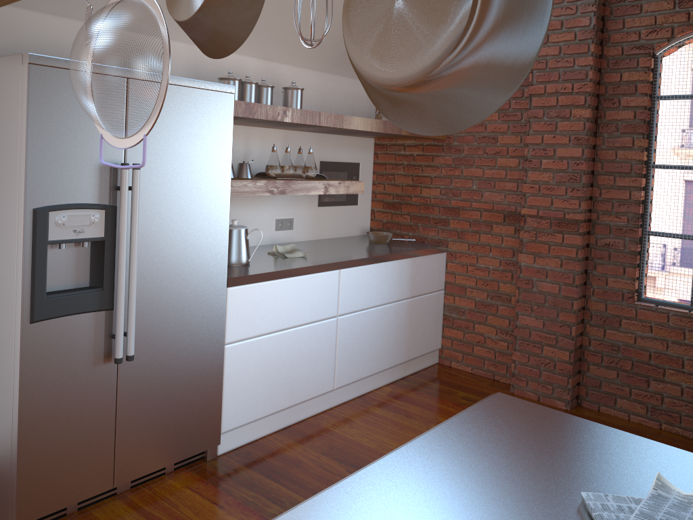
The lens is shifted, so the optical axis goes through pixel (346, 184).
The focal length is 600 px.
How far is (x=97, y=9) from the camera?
114 inches

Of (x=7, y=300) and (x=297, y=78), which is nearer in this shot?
(x=7, y=300)

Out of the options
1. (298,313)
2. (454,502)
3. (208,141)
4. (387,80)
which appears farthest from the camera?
(298,313)

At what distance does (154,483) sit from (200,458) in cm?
27

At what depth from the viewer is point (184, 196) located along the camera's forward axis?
8.51ft

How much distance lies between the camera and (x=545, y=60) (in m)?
3.71

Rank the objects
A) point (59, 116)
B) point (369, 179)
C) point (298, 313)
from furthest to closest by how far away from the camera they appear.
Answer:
point (369, 179), point (298, 313), point (59, 116)

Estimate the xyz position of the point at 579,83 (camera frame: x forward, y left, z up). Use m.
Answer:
(3.57, -1.40, 0.61)

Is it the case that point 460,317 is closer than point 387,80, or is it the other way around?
point 387,80

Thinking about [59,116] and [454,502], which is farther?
[59,116]

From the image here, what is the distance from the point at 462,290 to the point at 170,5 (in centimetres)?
371

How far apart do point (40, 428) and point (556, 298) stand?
284 centimetres

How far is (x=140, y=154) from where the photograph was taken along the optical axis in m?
2.42

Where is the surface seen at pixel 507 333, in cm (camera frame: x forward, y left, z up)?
(402, -109, -100)

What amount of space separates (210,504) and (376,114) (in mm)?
2582

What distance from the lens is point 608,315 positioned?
11.8ft

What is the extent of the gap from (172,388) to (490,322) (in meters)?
2.30

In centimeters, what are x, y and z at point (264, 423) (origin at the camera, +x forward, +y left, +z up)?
(308, 42, -123)

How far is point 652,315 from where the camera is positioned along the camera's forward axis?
3432 mm

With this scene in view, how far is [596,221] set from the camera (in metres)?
3.65

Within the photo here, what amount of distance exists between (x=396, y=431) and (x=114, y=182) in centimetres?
199

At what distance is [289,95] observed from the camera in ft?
11.0

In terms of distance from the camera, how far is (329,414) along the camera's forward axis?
3391 mm
